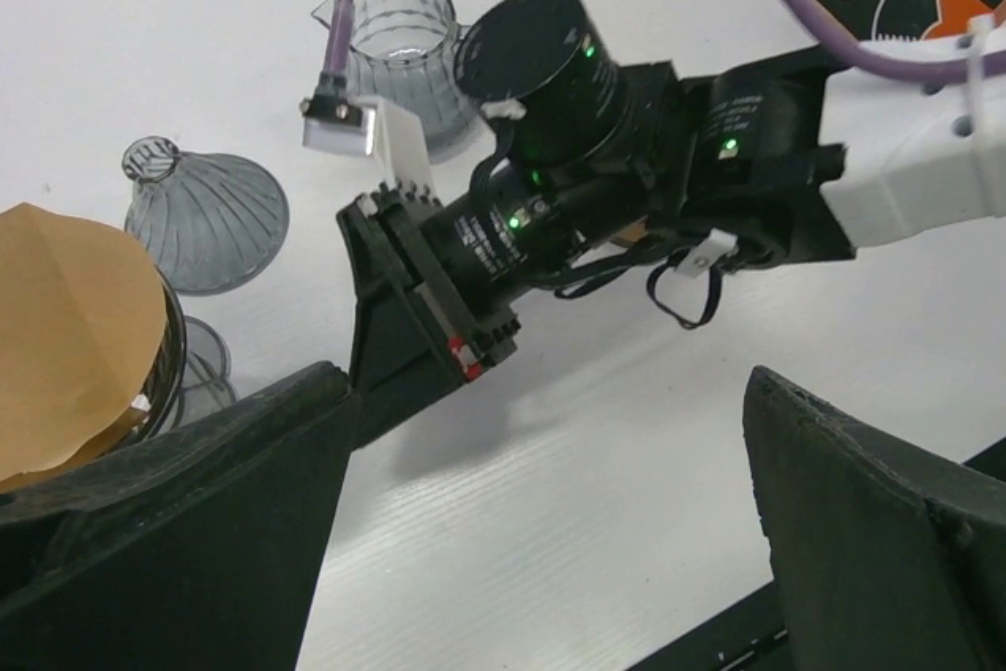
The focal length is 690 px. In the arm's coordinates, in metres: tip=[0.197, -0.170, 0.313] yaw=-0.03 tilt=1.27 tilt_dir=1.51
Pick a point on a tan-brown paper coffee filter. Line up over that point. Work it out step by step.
Tan-brown paper coffee filter: at (24, 308)
Going straight down, the gripper lands at: (517, 505)
Offset right in the image ≈ -0.187 m
Offset up in the image ≈ 0.047 m
Image right, in the arm's axes = (cos(yaw), sin(yaw)) = (cos(-0.03), sin(-0.03)) = (1.000, -0.030)
Image up, in the arm's axes = (-sin(yaw), cos(yaw)) = (0.030, 1.000)
Move = offset right × image right + offset up × image up = -0.187 × (1.000, -0.030) + 0.047 × (0.030, 1.000) = (-0.186, 0.053) m
Goal = tip + move = (0.197, -0.170) + (-0.186, 0.053) = (0.011, -0.117) m
Length of the move = √((-0.186)² + 0.053²) = 0.193 m
Lined up to begin with (within 0.02 m)? 0.193 ≥ 0.02, so no
